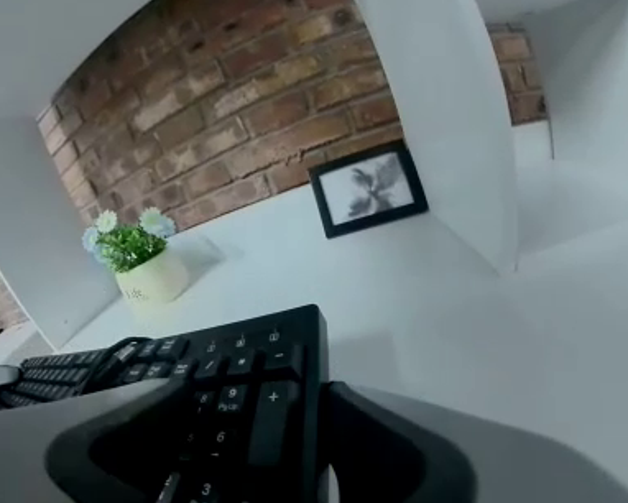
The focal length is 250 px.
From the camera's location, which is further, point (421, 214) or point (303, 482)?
point (421, 214)

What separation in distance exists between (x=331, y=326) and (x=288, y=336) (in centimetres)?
10.2

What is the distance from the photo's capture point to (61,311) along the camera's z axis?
0.335m

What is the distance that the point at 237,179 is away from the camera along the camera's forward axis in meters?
0.469

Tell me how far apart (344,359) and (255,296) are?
0.152 metres

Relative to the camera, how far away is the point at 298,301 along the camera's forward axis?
26.1cm

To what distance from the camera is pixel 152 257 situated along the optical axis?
13.53 inches

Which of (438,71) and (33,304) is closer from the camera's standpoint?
(438,71)

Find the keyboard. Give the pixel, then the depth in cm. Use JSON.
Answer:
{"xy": [229, 405], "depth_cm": 9.6}

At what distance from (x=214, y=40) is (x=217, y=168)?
24.7 cm

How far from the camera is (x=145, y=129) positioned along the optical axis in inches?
16.37

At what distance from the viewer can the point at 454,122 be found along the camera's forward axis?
0.669 ft

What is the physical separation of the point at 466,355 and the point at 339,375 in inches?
3.41

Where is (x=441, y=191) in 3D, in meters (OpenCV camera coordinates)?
(0.157, -0.073, 0.295)

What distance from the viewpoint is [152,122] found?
41.0cm

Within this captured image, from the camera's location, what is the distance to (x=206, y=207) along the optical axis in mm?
493

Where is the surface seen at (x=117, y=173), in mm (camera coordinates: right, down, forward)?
(-450, -192, 455)

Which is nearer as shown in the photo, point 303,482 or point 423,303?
point 303,482
